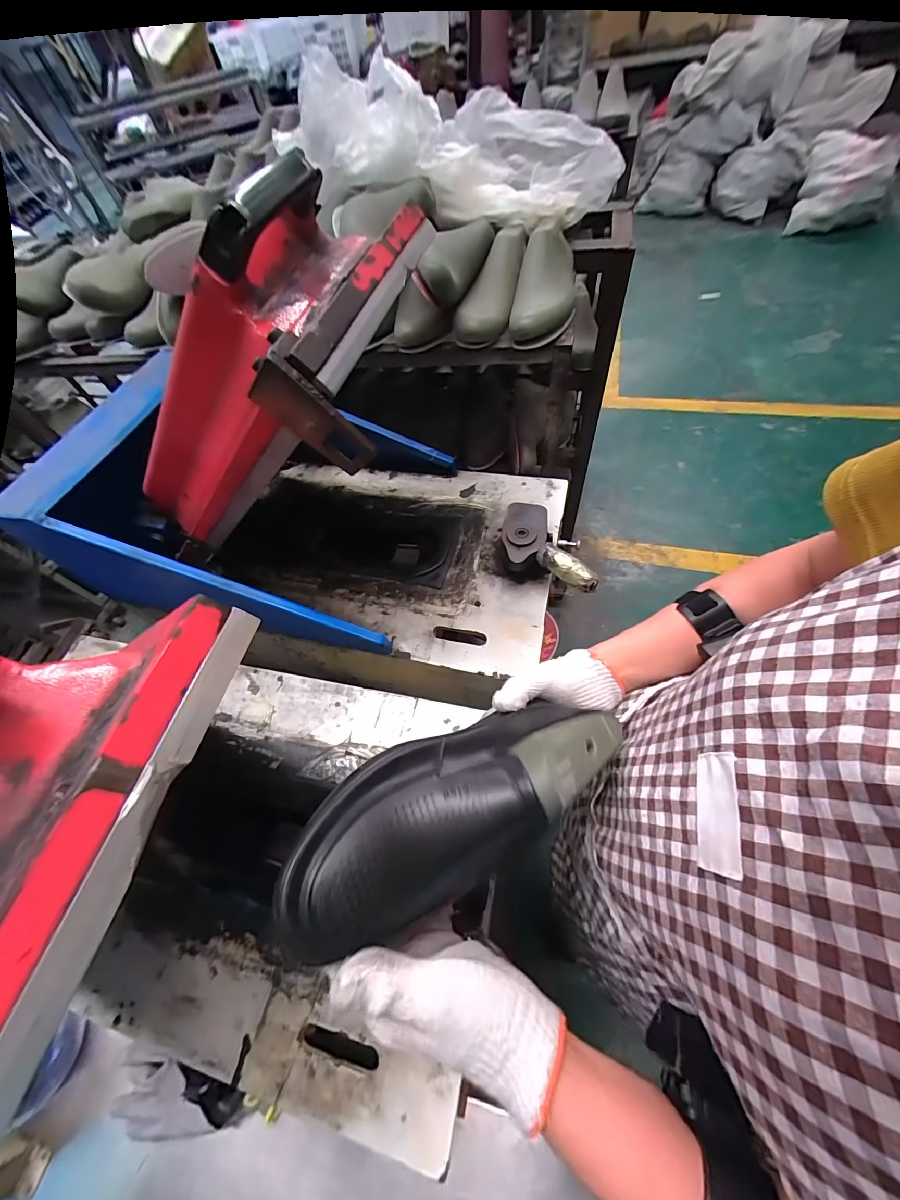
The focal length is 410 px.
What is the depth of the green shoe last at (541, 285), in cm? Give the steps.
Edge pixels: (556, 226), (528, 346)
Actual span ~ 19.4 cm
Apparent span = sqrt((556 - 528)**2 + (346 - 226)**2) = 123 px
Distance from the camera = focal length * actual span / apparent span = 410 * 19.4 / 123 = 64.7 cm
